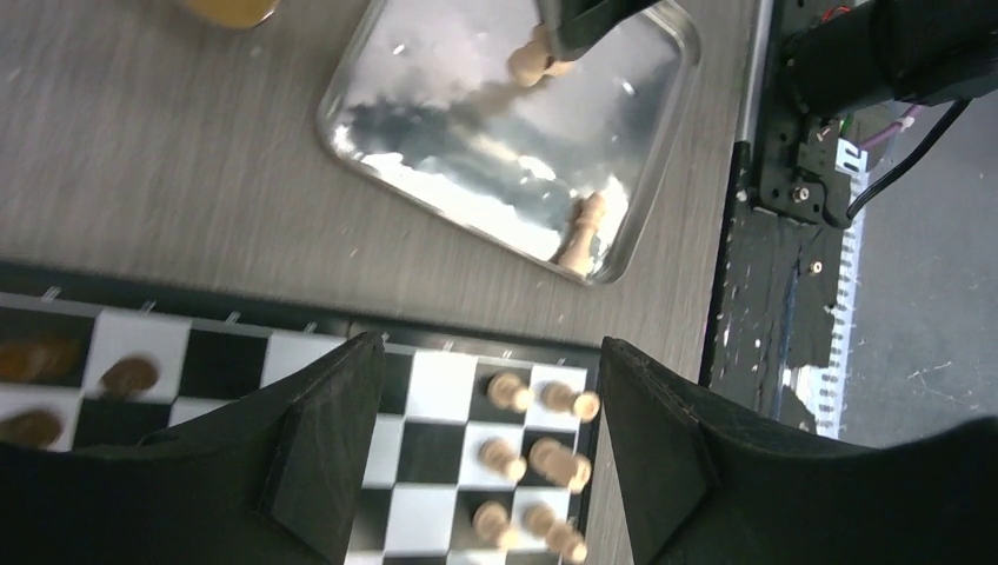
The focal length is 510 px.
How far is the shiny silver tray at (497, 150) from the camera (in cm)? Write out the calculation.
Actual size ≈ 19.3 cm
Edges: (356, 31), (667, 159)
Size in pixels = √((667 - 356)² + (159 - 31)²) = 336 px
Distance = focal length · actual size / size in pixels = 510 · 19.3 / 336 = 29.3 cm
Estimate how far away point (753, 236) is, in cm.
34.9
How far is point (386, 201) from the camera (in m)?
0.258
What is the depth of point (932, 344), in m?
0.414
